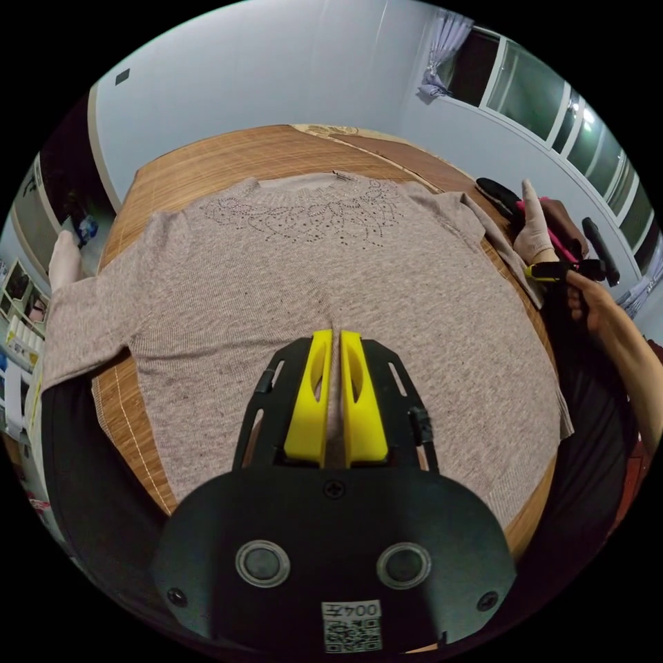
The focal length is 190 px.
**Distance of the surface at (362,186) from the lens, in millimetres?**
395 mm.

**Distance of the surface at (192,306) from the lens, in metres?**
0.201 m.

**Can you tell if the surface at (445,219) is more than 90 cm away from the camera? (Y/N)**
N.

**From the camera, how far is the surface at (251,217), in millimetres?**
286 mm.

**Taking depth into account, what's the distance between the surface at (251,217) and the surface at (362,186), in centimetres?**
29.1 cm.

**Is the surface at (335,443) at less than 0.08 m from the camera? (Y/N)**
N.

